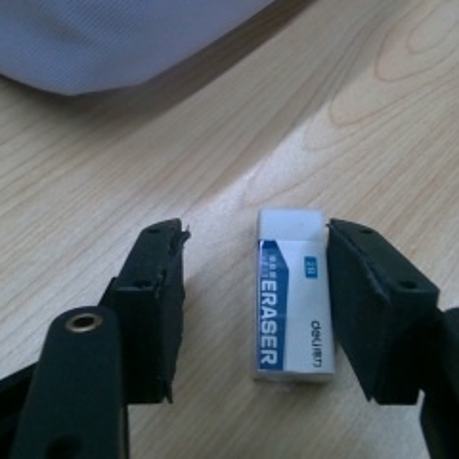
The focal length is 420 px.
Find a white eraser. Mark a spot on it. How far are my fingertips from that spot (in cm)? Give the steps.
Where the fingertips would meet: at (251, 253), depth ≈ 11.2 cm
White eraser: at (293, 358), depth ≈ 9.6 cm
Forward = object depth - fingertip depth = 9.6 - 11.2 = -1.6 cm
Right of the fingertips ≈ 0.8 cm
Down from the fingertips ≈ 2.3 cm
Total distance = √(forward² + right² + down²) = √((-1.6)² + 0.8² + 2.3²) = 2.9 cm
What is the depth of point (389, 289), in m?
0.068
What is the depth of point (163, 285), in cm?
7.3
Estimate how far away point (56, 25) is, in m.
0.105
